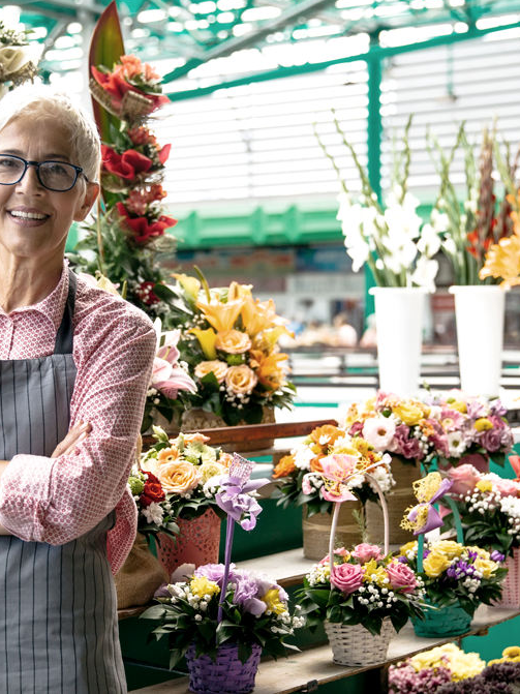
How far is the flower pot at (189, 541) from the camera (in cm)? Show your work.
Edges: (156, 549), (220, 532)
Physical size ≈ 13.0 cm
Size in pixels = sqrt((220 - 156)^2 + (549 - 532)^2) = 66 px
Focal length ≈ 1090 px
Distance = focal length * physical size / size in pixels = 1090 * 13.0 / 66 = 214.7 cm
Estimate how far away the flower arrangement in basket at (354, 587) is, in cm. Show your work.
Edges: (372, 488), (372, 665)
Physical size ≈ 33.7 cm
Size in pixels = 665 - 488 = 177 px
Distance = focal length * physical size / size in pixels = 1090 * 33.7 / 177 = 207.5 cm
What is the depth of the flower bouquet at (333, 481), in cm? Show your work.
Edges: (273, 475), (392, 475)
Physical size ≈ 25.3 cm
Size in pixels = 392 - 273 = 119 px
Distance = focal length * physical size / size in pixels = 1090 * 25.3 / 119 = 231.7 cm
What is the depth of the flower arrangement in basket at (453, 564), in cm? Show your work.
Edges: (436, 471), (461, 632)
Physical size ≈ 33.9 cm
Size in pixels = sqrt((461 - 436)^2 + (632 - 471)^2) = 163 px
Distance = focal length * physical size / size in pixels = 1090 * 33.9 / 163 = 226.7 cm
